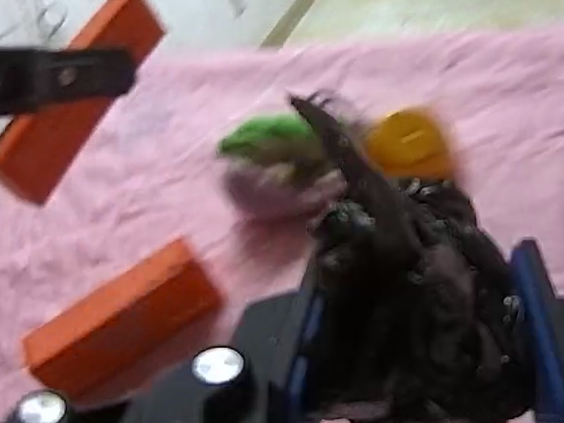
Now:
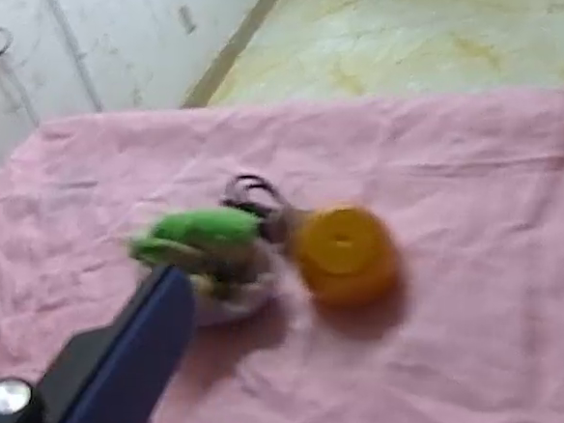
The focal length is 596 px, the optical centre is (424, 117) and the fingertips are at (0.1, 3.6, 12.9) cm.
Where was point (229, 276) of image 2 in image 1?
[305, 170]
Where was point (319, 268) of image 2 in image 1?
[386, 161]
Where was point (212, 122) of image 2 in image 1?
[284, 60]
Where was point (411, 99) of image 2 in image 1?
[467, 34]
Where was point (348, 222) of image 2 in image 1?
[414, 121]
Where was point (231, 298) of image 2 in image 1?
[305, 189]
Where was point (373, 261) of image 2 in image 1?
[435, 154]
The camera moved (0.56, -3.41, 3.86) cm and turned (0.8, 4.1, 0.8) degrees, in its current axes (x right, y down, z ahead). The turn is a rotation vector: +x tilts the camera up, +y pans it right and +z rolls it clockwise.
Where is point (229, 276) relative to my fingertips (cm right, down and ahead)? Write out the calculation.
Same point in image 1: (305, 170)
Lens distortion: too large to triangulate
Estimated depth ~ 21.7 cm
Right of the camera ~ -7.6 cm
Down from the camera ~ 6.2 cm
Offset = (right, down, depth) - fingertips = (-7.6, 6.2, 21.7) - (0.1, 3.6, 12.9) = (-7.7, 2.6, 8.8) cm
Between the fingers? no
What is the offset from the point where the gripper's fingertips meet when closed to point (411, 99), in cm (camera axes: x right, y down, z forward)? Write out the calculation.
Same point in image 1: (467, 34)
Lens distortion: small
Corrected for the turn = (467, 34) rotated by (-0.8, -4.1, -0.8) degrees = (423, 42)
Disparity in y = 42 - 99 = -57 px
Pixels from centre = 42 - 117 = -75 px
Depth = (focal length * move down - pixels from centre * move ahead) / disparity = (596 * (-3.41) - (-75) * 3.86) / (-57) = (-2032.36 - (-289.5)) / (-57) = -1742.86 / (-57) = 30.6 cm
Right of the camera = (x - centre x) * depth / focal length = (411 - 424) * 30.6 / 596 = -0.7 cm
Down from the camera = (y - centre y) * depth / focal length = (99 - 117) * 30.6 / 596 = -0.9 cm
Offset = (right, down, depth) - fingertips = (-0.7, -0.9, 30.6) - (0.1, 3.6, 12.9) = (-0.8, -4.5, 17.7) cm
Between the fingers? no
